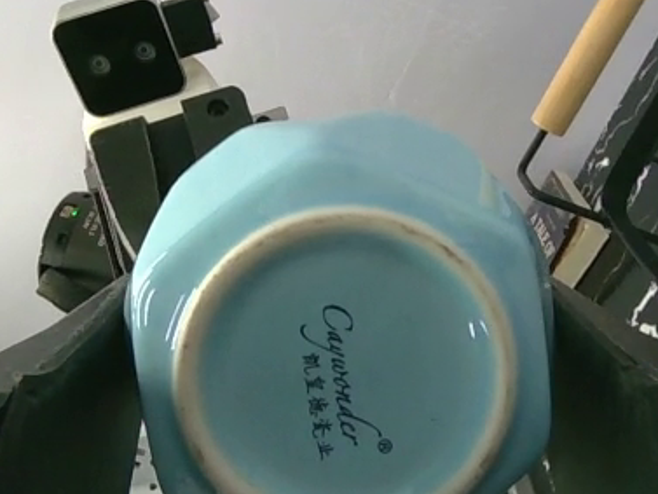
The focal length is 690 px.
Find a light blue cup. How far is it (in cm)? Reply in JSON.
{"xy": [339, 308], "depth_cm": 9.3}
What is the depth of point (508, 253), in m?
0.096
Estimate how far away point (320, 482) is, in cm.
9.6
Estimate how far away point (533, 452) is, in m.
0.100
